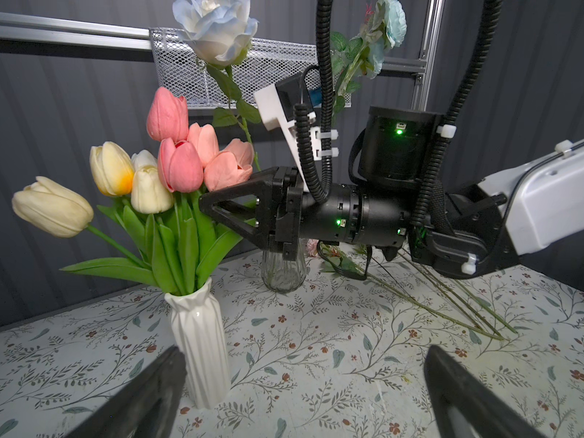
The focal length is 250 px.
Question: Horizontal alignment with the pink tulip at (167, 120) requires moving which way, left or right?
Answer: left

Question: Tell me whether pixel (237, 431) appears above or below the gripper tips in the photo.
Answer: Pixel (237, 431) appears below the gripper tips in the photo.

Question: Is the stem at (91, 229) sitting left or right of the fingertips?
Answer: left

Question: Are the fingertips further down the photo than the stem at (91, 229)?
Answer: Yes.

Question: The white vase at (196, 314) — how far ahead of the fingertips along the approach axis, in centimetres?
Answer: Looks like 14.3cm.

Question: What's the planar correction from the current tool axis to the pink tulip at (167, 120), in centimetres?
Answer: The gripper should go 12.2cm to the left and 6.2cm up.

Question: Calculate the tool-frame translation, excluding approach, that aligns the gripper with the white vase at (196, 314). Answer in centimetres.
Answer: Shift 12.1cm to the left and 13.0cm down.

